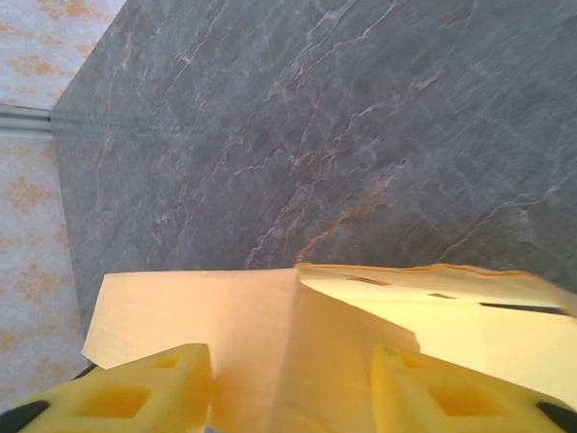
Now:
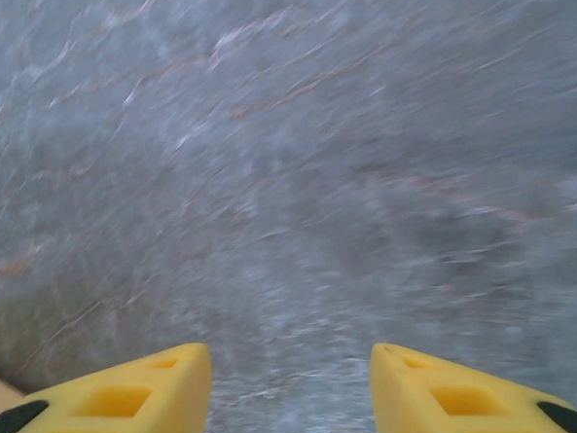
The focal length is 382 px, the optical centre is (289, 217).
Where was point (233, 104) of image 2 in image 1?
out of view
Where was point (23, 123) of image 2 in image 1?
[333, 69]
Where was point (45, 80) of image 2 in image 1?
[348, 16]
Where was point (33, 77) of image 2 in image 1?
[334, 19]
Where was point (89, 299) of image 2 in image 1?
[479, 209]
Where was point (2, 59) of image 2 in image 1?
[290, 25]
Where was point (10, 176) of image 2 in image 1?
[330, 126]
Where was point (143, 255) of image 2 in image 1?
[558, 132]
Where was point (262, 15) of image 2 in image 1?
out of view
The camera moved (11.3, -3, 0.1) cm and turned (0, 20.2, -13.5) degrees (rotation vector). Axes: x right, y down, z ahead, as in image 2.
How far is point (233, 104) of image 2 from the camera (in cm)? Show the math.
In image 1: out of view, so can't triangulate
Depth by eye ≈ 15.0 cm
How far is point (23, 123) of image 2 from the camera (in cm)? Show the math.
In image 1: (333, 69)
Lens distortion: small
With the camera's turn undone = (333, 69) rotated by (0, -20.2, 13.5) degrees = (232, 67)
Disparity in x = 232 - 23 = 209 px
Pixels from centre = 232 - 289 = -57 px
Depth = (focal length × move right - pixels from centre × move ahead) / disparity = (382 × 11.3 - (-57) × 0.1) / 209 = (4316.6 - (-5.7)) / 209 = 4322.3 / 209 = 20.7 cm
